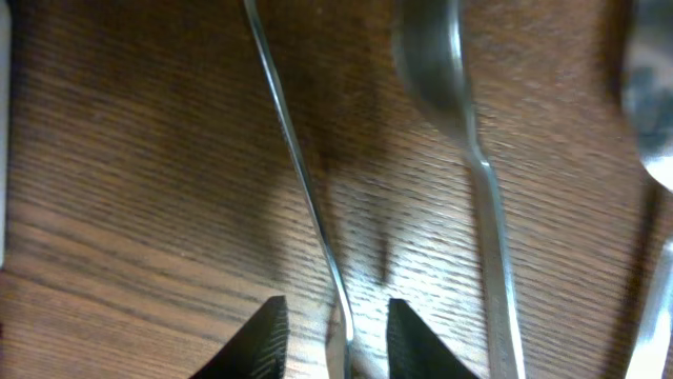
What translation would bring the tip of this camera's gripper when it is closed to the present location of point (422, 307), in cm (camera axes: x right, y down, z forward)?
(2.8, 0.3, 1.3)

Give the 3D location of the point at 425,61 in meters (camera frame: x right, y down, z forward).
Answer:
(0.022, -0.031, 0.083)

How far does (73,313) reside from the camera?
0.361 ft

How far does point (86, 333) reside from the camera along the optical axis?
11.3 centimetres

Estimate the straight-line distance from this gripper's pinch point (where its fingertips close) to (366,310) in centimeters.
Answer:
1.8

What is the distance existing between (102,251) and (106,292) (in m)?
0.01

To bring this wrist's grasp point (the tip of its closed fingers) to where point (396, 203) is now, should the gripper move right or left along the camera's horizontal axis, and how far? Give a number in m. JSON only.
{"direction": "right", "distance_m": 0.018}

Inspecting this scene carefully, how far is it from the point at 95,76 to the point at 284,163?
52mm

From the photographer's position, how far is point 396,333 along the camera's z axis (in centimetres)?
7.7

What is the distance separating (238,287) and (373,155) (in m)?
0.06

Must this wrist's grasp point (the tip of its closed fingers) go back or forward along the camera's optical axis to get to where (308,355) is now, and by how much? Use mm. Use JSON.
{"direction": "forward", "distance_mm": 21}

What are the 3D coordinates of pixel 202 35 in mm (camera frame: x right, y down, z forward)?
(-31, -36, 81)

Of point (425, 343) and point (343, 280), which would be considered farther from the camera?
point (343, 280)

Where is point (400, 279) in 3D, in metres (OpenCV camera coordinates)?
(0.020, 0.028, 0.104)

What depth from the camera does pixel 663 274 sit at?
0.10 metres

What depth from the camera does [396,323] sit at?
78 millimetres

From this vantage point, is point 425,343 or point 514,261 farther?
point 514,261

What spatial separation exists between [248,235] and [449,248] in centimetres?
5.9

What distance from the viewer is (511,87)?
8.5 cm

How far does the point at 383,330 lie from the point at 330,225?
0.04 metres

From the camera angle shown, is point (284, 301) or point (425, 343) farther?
point (284, 301)

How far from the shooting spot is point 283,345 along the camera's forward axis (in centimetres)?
9.1

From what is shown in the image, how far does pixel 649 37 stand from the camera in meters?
0.08

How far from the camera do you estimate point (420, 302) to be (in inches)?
4.23

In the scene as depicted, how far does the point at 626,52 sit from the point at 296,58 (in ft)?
0.26
